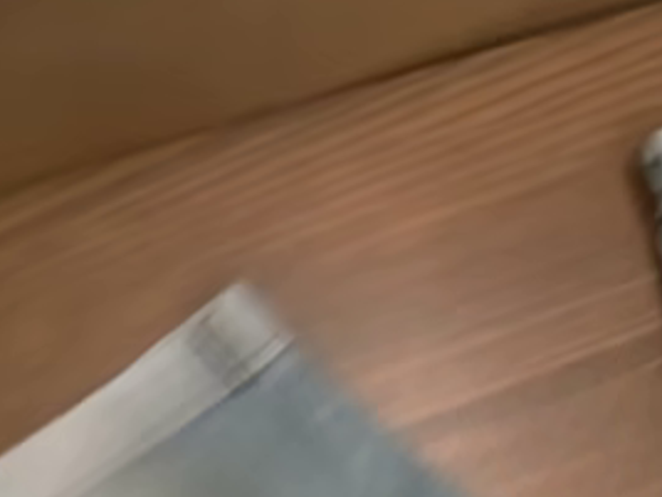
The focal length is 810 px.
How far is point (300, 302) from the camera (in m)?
0.365
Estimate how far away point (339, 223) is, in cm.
37.5
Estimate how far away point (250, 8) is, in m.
0.304
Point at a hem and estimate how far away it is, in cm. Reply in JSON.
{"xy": [226, 344], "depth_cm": 35.9}
